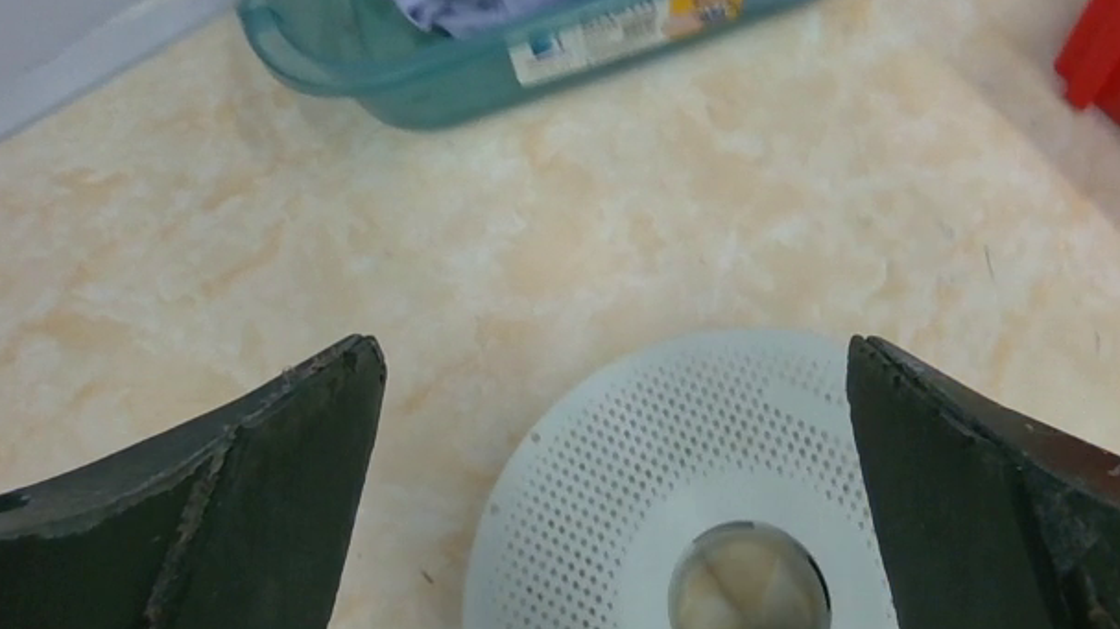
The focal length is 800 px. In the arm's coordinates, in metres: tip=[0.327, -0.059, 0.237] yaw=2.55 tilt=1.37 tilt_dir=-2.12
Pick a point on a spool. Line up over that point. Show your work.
Spool: at (678, 580)
Where the gripper would land: (699, 513)
Gap right in the picture: about -0.009 m
Gap up in the picture: about -0.021 m
Picture right, in the arm's axes = (cos(yaw), sin(yaw)) = (cos(2.55), sin(2.55)) = (-0.830, 0.558)
Picture up, in the arm's axes = (-sin(yaw), cos(yaw)) = (-0.558, -0.830)
Move = gap right * picture right + gap up * picture up = -0.009 * (-0.830, 0.558) + (-0.021) * (-0.558, -0.830) = (0.019, 0.012) m
Target = tip + move = (0.327, -0.059) + (0.019, 0.012) = (0.346, -0.047) m
Distance to move = sqrt(0.019^2 + 0.012^2) = 0.022 m
Lined up before the move (within 0.02 m)? 0.022 >= 0.02, so no
